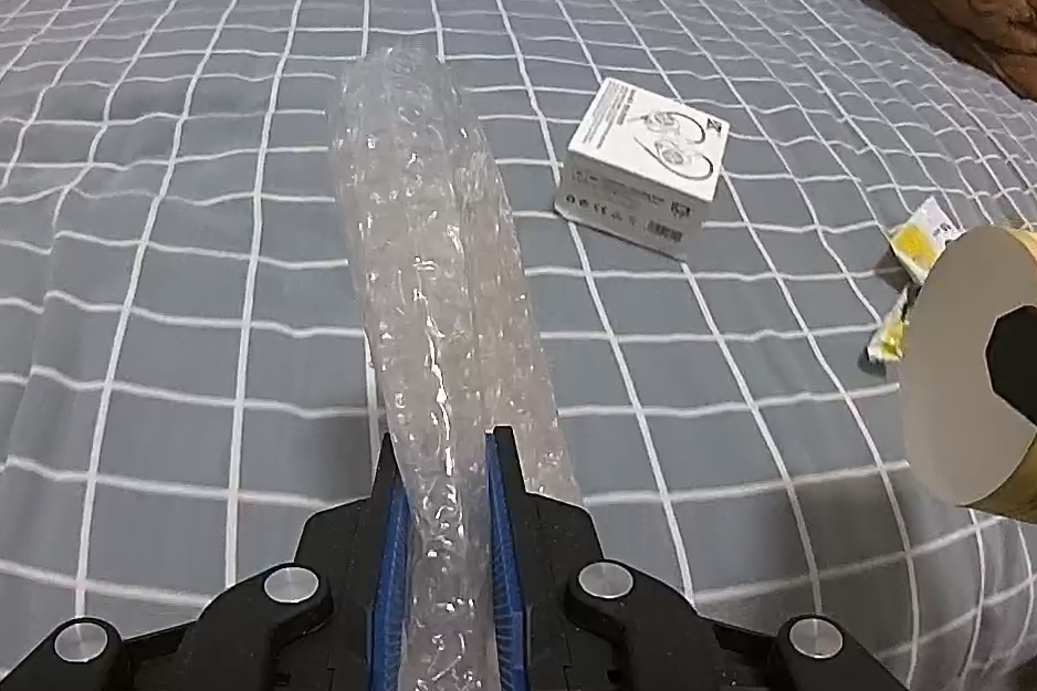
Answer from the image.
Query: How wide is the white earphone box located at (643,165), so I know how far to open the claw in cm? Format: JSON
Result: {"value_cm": 6.8}
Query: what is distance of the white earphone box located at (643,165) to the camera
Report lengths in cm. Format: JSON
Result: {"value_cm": 29.0}
